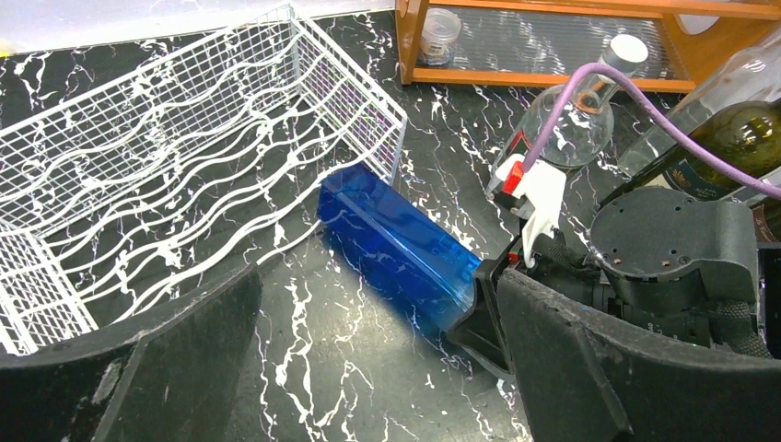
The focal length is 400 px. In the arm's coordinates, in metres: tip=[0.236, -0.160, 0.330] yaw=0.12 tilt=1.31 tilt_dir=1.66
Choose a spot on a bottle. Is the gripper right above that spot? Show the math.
Bottle: pixel (739, 133)
Going straight down, the gripper lands at: (345, 362)
Offset right in the picture ≈ 0.352 m
Offset up in the picture ≈ 0.184 m
Picture right, in the arm's axes = (cos(yaw), sin(yaw)) = (cos(0.12), sin(0.12)) = (0.993, 0.120)
Picture up, in the arm's axes = (-sin(yaw), cos(yaw)) = (-0.120, 0.993)
Move = offset right · picture right + offset up · picture up = 0.352 · (0.993, 0.120) + 0.184 · (-0.120, 0.993) = (0.327, 0.225) m
Goal = tip + move = (0.236, -0.160) + (0.327, 0.225) = (0.563, 0.065) m
Distance to move = √(0.327² + 0.225²) = 0.397 m
Lined up (within 0.02 m)? 0.397 ≥ 0.02, so no
